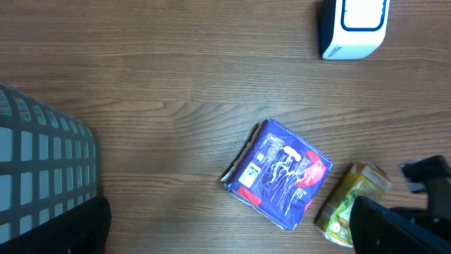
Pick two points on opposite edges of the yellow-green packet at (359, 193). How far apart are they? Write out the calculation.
Real size ~ 14.1 cm
Edge pixels: (329, 240), (377, 166)
Apparent size = sqrt((377 - 329)**2 + (240 - 166)**2) = 88 px
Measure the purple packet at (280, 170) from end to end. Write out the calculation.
Real size ~ 12.6 cm
Edge pixels: (255, 208), (302, 139)
Apparent size = sqrt((302 - 255)**2 + (208 - 139)**2) = 83 px
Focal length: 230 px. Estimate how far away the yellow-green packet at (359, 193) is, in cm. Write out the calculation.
Distance from the camera = focal length * real size / apparent size = 230 * 14.1 / 88 = 36.9 cm
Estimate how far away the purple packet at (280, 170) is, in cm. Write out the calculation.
Distance from the camera = focal length * real size / apparent size = 230 * 12.6 / 83 = 34.9 cm
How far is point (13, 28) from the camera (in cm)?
39.9
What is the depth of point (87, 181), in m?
0.31
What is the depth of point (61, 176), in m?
0.25
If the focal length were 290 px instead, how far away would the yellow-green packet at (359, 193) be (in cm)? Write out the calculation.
Distance from the camera = focal length * real size / apparent size = 290 * 14.1 / 88 = 46.5 cm
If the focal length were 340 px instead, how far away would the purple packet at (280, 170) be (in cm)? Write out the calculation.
Distance from the camera = focal length * real size / apparent size = 340 * 12.6 / 83 = 51.6 cm
